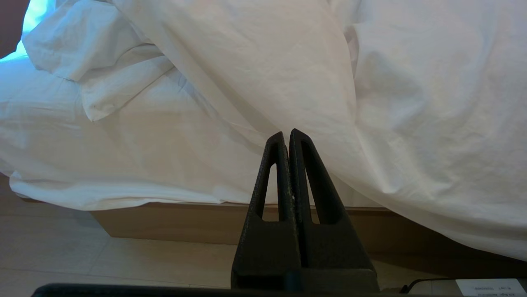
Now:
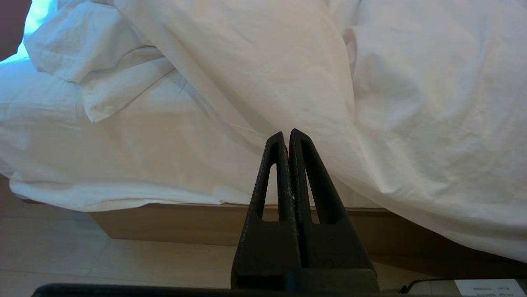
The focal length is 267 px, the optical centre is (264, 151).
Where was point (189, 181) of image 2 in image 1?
[189, 180]
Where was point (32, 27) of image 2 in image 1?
[30, 25]
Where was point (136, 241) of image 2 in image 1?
[137, 240]
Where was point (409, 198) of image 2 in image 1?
[411, 198]
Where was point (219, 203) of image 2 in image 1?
[219, 202]
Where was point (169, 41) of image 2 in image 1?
[168, 39]
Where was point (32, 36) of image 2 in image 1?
[31, 33]
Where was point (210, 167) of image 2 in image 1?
[210, 166]
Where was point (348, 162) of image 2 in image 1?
[349, 162]
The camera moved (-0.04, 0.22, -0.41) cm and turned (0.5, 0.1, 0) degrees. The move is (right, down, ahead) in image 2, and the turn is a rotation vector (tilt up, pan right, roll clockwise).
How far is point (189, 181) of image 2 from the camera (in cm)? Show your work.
Same point in image 1: (189, 180)
Lens distortion: small
Corrected for the turn = (189, 180) rotated by (-0.5, -0.1, 0) degrees = (188, 182)
Parallax in x = 188 − 189 = -1 px, too small to triangulate
Depth by eye ≈ 56.3 cm
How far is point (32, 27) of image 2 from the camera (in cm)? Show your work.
Same point in image 1: (30, 25)
Lens distortion: small
Corrected for the turn = (30, 25) rotated by (-0.5, -0.1, 0) degrees = (30, 28)
Parallax in x = 30 − 32 = -2 px, too small to triangulate
Depth by eye ≈ 60.8 cm
